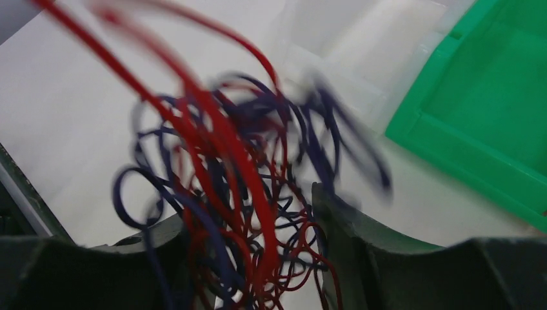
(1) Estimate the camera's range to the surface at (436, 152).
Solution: 7.6 inches
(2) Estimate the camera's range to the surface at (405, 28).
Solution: 10.9 inches
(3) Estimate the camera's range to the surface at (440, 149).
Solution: 7.5 inches
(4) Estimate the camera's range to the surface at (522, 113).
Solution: 8.7 inches
